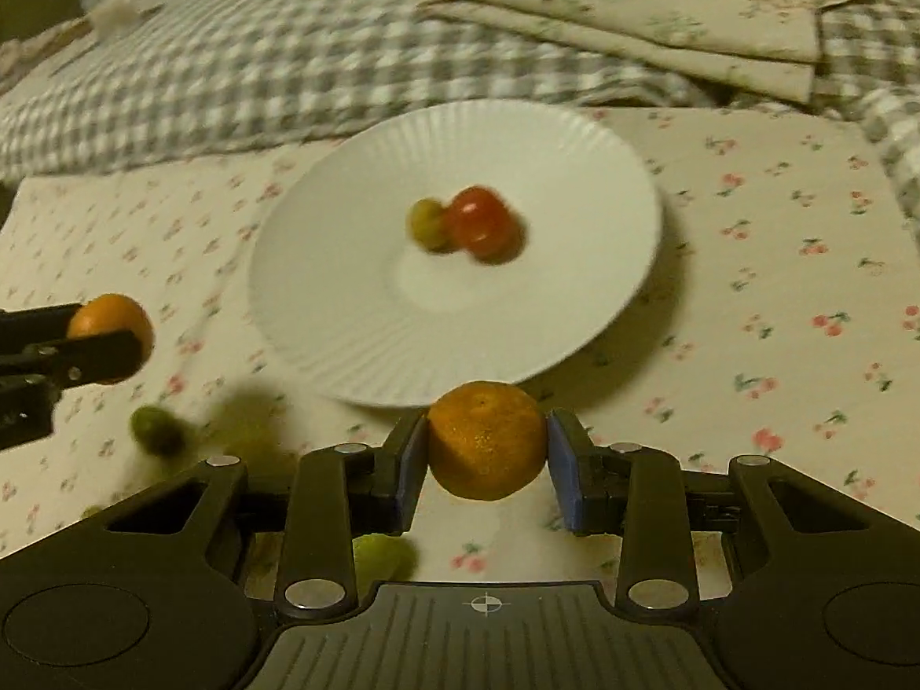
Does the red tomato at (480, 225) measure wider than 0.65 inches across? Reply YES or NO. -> YES
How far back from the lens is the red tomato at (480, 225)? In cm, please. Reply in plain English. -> The red tomato at (480, 225) appears at a camera distance of 29.5 centimeters.
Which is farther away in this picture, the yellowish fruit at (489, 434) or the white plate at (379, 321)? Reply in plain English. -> Comparing the white plate at (379, 321) and the yellowish fruit at (489, 434), the more distant object is the white plate.
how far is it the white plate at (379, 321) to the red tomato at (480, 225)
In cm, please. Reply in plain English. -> The real-world distance between the white plate at (379, 321) and the red tomato at (480, 225) is approximately 6.9 centimeters.
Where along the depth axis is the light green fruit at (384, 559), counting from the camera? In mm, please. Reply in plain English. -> The light green fruit at (384, 559) sits 203 millimeters from the camera.
